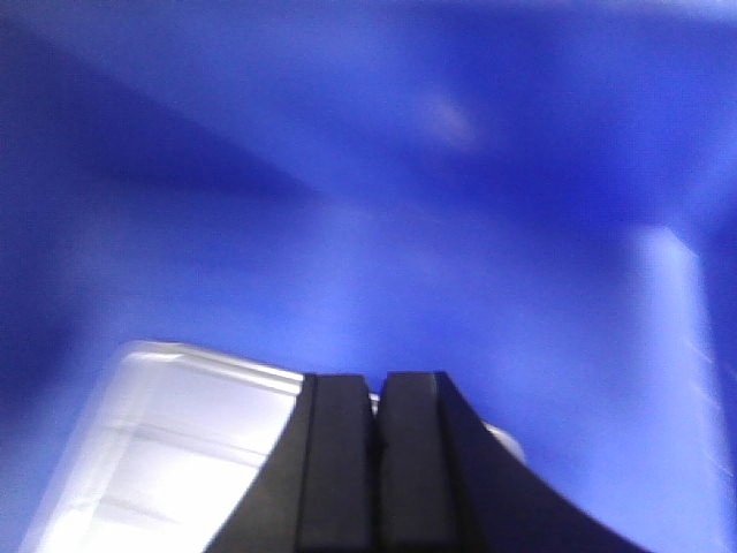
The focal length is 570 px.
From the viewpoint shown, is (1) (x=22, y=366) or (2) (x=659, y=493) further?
(1) (x=22, y=366)

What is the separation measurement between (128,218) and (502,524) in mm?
403

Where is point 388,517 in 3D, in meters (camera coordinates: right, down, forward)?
(0.003, 0.034, 0.075)

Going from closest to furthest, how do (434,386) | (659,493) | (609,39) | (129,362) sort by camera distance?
(434,386) < (609,39) < (659,493) < (129,362)

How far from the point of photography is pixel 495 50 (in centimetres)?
23.5

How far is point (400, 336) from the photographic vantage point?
34.0 centimetres

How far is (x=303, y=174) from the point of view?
0.375 meters

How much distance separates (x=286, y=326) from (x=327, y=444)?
27.2 cm

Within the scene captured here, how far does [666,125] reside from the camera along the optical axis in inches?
10.15

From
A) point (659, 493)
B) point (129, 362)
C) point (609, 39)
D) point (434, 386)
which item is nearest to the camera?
point (434, 386)

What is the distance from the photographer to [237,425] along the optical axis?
33.0cm

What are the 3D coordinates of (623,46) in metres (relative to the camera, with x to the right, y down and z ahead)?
(0.099, -0.081, 0.221)

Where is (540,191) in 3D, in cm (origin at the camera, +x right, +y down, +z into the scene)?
(10.1, -3.8, 33.1)

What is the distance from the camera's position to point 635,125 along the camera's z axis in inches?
10.35

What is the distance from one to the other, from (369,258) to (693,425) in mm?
200

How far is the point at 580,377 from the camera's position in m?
0.314

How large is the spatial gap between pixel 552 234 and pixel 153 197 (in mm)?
282

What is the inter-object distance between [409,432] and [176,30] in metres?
0.262

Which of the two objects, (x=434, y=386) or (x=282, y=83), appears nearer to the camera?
(x=434, y=386)

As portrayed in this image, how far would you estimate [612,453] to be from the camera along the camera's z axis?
0.962ft

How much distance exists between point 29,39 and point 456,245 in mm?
280

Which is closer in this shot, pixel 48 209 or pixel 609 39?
pixel 609 39

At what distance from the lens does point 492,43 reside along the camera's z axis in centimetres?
23.1
